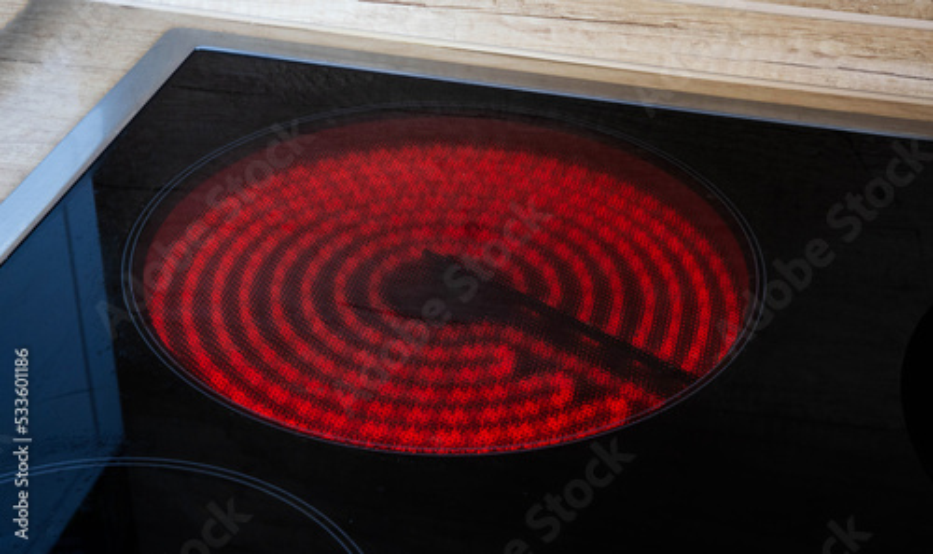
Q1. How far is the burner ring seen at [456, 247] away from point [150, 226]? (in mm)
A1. 92

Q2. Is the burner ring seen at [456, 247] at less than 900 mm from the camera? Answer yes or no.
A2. Yes.

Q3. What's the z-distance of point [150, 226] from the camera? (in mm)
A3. 487

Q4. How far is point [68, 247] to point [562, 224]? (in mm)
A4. 148

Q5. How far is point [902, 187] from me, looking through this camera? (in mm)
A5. 517

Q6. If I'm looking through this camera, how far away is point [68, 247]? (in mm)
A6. 473

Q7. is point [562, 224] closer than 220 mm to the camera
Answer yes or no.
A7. No.

